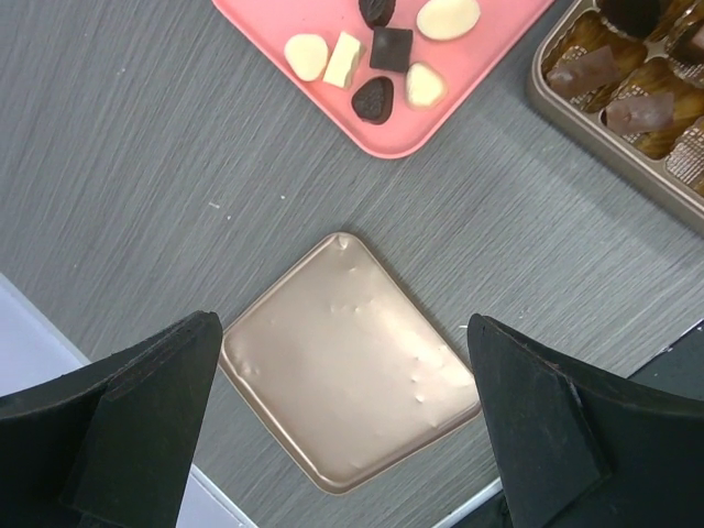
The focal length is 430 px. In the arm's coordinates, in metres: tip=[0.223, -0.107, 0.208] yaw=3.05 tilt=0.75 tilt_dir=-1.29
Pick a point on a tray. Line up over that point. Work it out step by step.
Tray: pixel (267, 22)
Where the gripper would land: (426, 244)
Gap right in the picture ~ -0.125 m
Gap up in the picture ~ 0.167 m
Picture right, in the arm's axes = (cos(yaw), sin(yaw)) = (cos(3.05), sin(3.05)) = (-0.996, 0.091)
Picture up, in the arm's axes = (-sin(yaw), cos(yaw)) = (-0.091, -0.996)
Move = gap right * picture right + gap up * picture up = -0.125 * (-0.996, 0.091) + 0.167 * (-0.091, -0.996) = (0.109, -0.178) m
Target = tip + move = (0.223, -0.107) + (0.109, -0.178) = (0.332, -0.285) m
Length of the move = sqrt(0.109**2 + (-0.178)**2) = 0.209 m
Lined up already (within 0.02 m)? 0.209 >= 0.02, so no
